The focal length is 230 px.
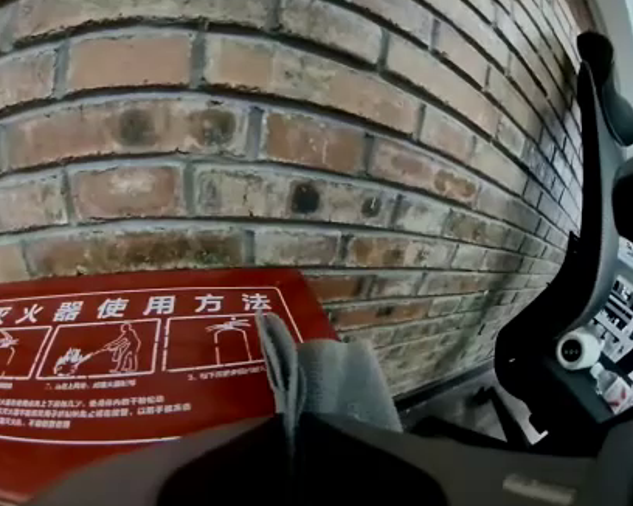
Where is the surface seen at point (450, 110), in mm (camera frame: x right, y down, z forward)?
(179, -193, 284)

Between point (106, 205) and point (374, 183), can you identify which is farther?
point (374, 183)

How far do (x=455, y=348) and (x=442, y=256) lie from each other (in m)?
0.42

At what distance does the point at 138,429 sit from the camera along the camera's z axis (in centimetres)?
7.3

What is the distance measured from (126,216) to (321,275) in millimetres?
235

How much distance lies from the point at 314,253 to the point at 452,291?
1.148 feet

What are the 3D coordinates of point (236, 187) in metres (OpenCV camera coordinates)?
(-0.076, -0.066, 0.222)

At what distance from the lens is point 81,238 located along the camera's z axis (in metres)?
0.17

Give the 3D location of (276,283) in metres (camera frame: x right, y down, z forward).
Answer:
(-0.038, 0.029, 0.222)

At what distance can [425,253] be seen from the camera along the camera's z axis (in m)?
0.38

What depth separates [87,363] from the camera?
9.1 cm

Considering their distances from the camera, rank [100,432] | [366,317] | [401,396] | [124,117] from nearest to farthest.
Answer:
[100,432] < [124,117] < [366,317] < [401,396]

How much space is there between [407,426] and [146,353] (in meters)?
0.83

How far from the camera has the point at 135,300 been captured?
15.0 cm

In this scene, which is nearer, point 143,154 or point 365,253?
point 143,154

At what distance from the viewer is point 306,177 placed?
24.8 cm

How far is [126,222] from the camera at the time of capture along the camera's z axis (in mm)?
186

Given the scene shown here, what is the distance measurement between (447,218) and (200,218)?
354mm

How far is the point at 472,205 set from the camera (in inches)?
14.85

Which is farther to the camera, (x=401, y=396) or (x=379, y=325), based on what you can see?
(x=401, y=396)

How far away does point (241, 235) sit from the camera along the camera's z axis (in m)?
0.24

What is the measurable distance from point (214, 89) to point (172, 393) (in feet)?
0.78

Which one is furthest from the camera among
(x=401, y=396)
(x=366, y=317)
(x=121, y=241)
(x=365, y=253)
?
(x=401, y=396)
